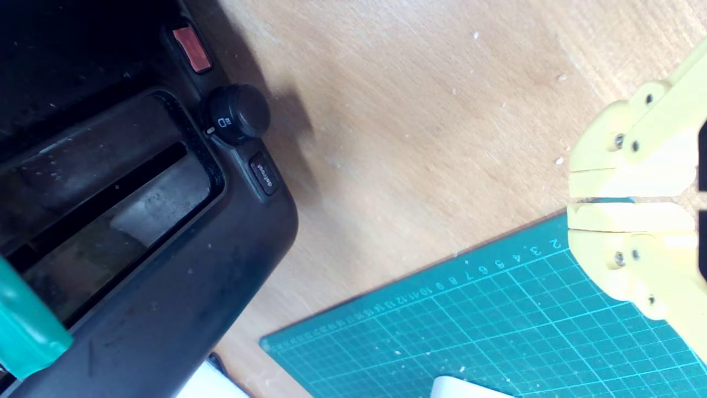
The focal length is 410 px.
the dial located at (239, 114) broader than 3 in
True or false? False
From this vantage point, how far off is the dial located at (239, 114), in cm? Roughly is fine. 25 cm
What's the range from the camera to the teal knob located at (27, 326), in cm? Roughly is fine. 14 cm
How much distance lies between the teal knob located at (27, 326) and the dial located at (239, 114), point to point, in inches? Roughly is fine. 6 in
